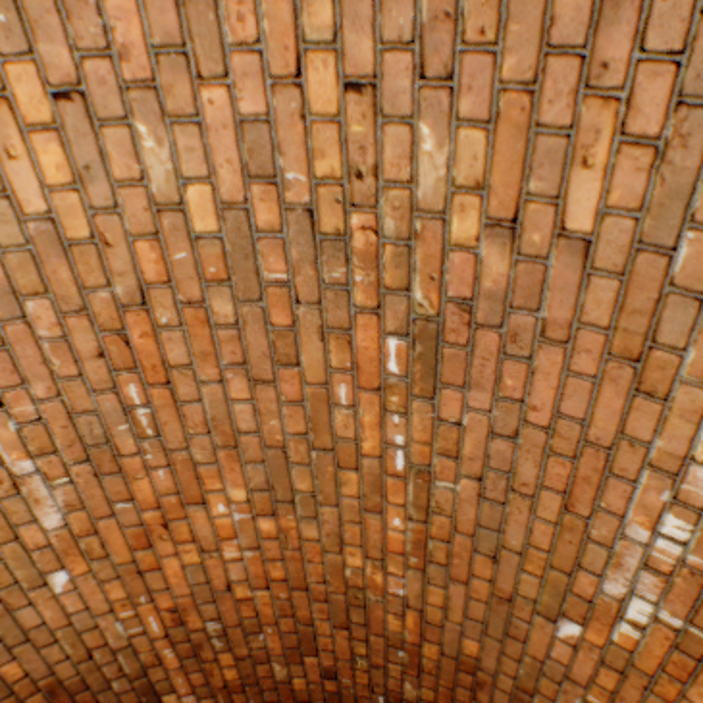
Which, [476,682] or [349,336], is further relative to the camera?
[476,682]

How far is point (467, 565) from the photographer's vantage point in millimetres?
2409

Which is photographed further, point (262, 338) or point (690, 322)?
point (262, 338)

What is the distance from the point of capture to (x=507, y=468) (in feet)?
6.72

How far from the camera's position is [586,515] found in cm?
196

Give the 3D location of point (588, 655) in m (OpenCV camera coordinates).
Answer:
(0.93, 1.20, 2.28)

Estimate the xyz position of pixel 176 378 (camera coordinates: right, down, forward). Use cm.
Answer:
(-61, 11, 215)

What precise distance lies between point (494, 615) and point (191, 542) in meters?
1.35

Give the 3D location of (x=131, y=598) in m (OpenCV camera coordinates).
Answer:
(-1.03, 1.17, 2.77)

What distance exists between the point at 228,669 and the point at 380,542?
57.7 inches

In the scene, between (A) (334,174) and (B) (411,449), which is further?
(B) (411,449)

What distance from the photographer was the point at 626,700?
2260mm

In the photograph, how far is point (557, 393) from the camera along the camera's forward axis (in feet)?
5.90

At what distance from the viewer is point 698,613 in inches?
73.0

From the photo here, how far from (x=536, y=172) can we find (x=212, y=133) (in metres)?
0.83

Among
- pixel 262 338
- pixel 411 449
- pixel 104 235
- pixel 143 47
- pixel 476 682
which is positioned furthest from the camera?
pixel 476 682

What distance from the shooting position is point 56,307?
6.41 ft

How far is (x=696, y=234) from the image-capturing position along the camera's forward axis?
4.59 feet

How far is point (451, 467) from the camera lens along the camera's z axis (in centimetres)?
216

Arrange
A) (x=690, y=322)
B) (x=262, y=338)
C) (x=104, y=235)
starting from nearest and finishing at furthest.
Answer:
(x=690, y=322) → (x=104, y=235) → (x=262, y=338)

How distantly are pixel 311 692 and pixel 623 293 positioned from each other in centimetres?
300

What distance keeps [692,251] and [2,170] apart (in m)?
1.74

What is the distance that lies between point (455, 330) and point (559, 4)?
2.70 feet
